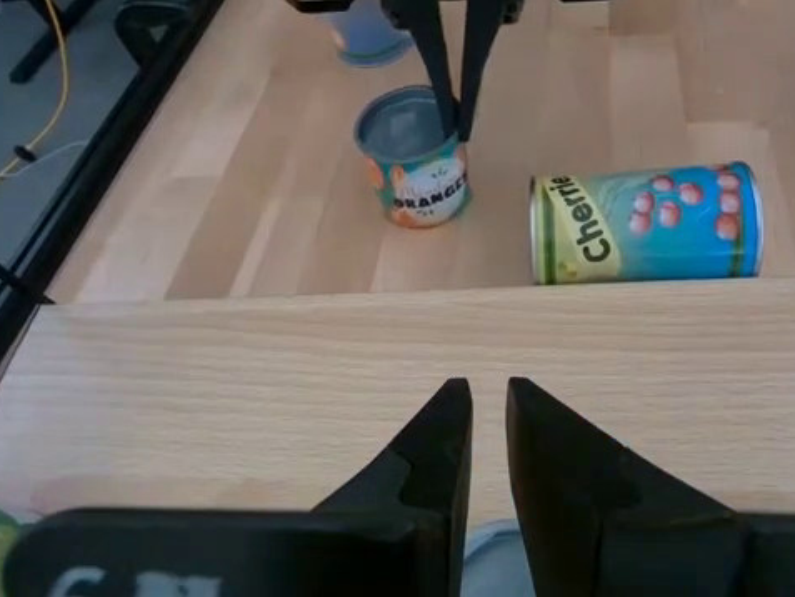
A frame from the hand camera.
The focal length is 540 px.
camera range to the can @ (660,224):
0.238 meters.
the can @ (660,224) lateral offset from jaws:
0.089 meters right.
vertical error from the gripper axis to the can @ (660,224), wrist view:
0.007 meters up.
